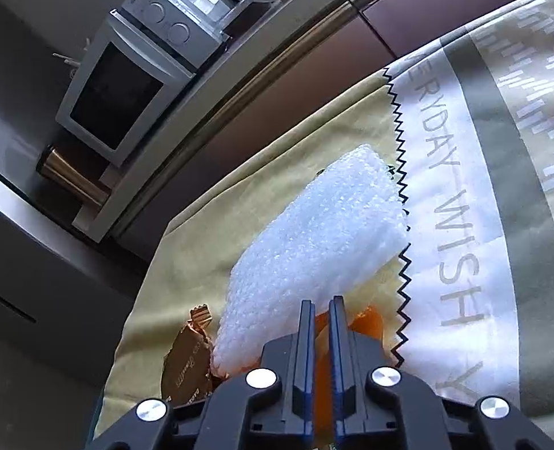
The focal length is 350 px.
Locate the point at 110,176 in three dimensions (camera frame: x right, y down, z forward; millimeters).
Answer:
(-439, -123, 843)

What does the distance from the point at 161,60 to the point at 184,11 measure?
11.4 cm

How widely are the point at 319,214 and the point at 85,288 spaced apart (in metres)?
0.818

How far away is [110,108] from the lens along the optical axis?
2.484 ft

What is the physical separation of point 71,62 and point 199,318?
100.4 centimetres

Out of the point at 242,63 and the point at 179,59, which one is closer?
the point at 242,63

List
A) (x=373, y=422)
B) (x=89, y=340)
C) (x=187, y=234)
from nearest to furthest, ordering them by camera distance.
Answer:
(x=373, y=422), (x=187, y=234), (x=89, y=340)

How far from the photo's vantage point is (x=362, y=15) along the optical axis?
425 mm

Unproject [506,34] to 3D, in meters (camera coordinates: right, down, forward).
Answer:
(0.141, -0.122, 0.162)

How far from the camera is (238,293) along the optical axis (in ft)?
0.548

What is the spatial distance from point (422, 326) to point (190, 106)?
20.33 inches

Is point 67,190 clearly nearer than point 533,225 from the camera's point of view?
No

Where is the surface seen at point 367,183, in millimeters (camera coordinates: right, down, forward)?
(38, -18, 145)

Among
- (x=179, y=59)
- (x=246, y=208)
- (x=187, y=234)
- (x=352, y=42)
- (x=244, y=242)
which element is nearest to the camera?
(x=244, y=242)

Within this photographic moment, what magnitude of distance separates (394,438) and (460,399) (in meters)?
0.054

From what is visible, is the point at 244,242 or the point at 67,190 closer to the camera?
the point at 244,242

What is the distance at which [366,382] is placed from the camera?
0.249ft

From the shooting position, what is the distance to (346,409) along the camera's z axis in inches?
2.82

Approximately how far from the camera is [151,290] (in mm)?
397

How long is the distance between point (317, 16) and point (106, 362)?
1.243m

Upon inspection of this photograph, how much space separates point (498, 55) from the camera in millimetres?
165

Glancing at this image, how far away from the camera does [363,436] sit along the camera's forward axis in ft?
0.208

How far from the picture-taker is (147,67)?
2.097 ft
